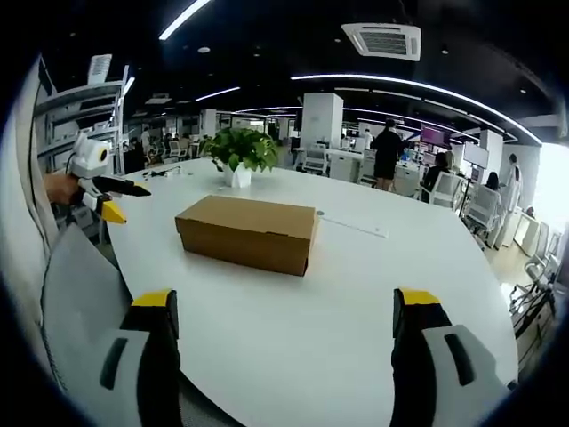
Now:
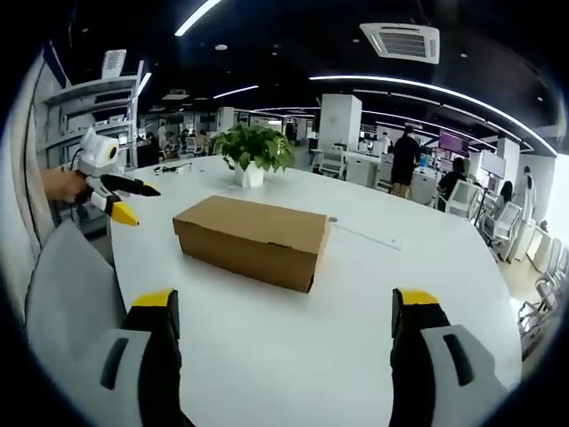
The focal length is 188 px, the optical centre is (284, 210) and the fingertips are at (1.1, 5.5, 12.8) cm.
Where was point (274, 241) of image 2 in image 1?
[271, 231]
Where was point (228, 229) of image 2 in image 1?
[228, 223]
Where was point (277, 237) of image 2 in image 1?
[274, 228]
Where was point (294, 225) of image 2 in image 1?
[288, 217]
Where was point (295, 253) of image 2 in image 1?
[290, 241]
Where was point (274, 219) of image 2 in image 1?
[269, 213]
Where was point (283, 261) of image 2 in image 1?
[279, 249]
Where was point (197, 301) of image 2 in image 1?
[199, 292]
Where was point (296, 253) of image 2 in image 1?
[292, 240]
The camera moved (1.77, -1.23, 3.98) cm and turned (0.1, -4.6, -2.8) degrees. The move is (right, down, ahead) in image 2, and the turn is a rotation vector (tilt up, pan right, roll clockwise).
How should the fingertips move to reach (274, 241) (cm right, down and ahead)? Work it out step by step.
Match in image 1: (271, 231)
Lens distortion: small
Without the rotation = (271, 231) rotated by (-0.1, 4.6, 2.8) degrees = (285, 231)
Parallax in x = 285 − 274 = 11 px
Pixels from centre = 285 − 284 = 1 px
Depth = (focal length × move right − pixels from centre × move ahead) ÷ parallax = (188 × 1.77 − 1 × 3.98) ÷ 11 = (332.76 − 3.98) ÷ 11 = 328.78 ÷ 11 = 29.9 cm
Right of the camera = (x − centre x) × depth ÷ focal length = (274 − 284) × 29.9 ÷ 188 = -1.6 cm
Down from the camera = (y − centre y) × depth ÷ focal length = (241 − 210) × 29.9 ÷ 188 = 4.9 cm
Offset = (right, down, depth) − fingertips = (-1.6, 4.9, 29.9) − (1.1, 5.5, 12.8) = (-2.7, -0.6, 17.1) cm
Between the fingers? no
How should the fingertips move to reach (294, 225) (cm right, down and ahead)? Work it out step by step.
Match in image 1: (288, 217)
Lens distortion: small
Without the rotation = (288, 217) rotated by (-0.1, 4.6, 2.8) degrees = (303, 218)
Parallax in x = 303 − 294 = 9 px, too small to triangulate
Depth by eye ≈ 35.2 cm
Right of the camera = (x − centre x) × depth ÷ focal length = (294 − 284) × 35.2 ÷ 188 = 1.9 cm
Down from the camera = (y − centre y) × depth ÷ focal length = (225 − 210) × 35.2 ÷ 188 = 2.8 cm
Offset = (right, down, depth) − fingertips = (1.9, 2.8, 35.2) − (1.1, 5.5, 12.8) = (0.8, -2.7, 22.4) cm
Between the fingers? no
